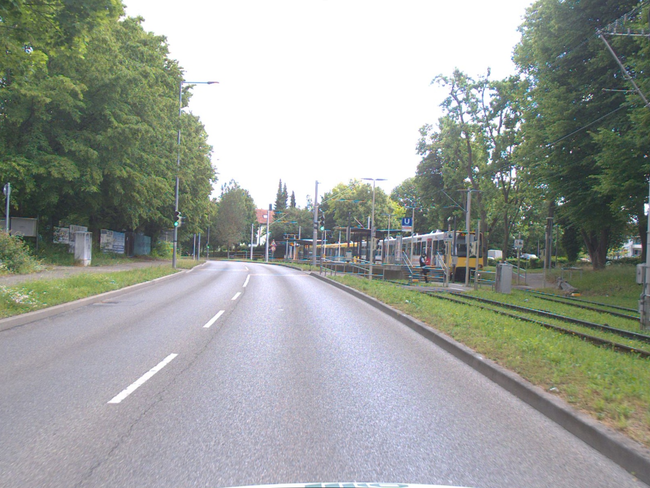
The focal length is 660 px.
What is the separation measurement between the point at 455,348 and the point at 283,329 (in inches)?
142

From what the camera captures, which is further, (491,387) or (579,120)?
(579,120)

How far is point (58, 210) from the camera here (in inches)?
1321

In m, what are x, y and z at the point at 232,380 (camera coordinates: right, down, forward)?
(-1.03, 1.46, 7.33)

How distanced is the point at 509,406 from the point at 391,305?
8.92 metres

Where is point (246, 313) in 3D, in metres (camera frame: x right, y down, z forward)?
(-1.73, 1.47, 14.53)

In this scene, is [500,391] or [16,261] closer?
[500,391]

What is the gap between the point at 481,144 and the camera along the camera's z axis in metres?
60.7

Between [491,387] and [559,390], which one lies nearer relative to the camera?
[559,390]

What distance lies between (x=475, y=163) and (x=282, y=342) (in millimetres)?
55000

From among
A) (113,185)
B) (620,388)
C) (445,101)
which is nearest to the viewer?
(620,388)

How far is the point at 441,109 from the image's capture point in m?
63.7

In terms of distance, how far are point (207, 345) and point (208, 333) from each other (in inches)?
45.2

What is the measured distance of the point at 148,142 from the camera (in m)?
34.7

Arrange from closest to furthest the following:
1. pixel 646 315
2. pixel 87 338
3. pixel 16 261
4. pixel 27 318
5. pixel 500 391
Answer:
pixel 500 391 → pixel 87 338 → pixel 27 318 → pixel 646 315 → pixel 16 261

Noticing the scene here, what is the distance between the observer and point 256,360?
28.9ft

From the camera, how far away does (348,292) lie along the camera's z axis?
21.3m

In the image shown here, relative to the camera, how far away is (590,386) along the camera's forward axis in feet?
20.9

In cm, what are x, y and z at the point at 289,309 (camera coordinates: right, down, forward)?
(-85, 148, 1559)

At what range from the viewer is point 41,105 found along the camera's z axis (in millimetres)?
26970

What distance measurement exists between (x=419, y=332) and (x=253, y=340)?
121 inches

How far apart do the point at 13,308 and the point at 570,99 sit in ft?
102

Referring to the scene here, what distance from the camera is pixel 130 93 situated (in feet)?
96.7
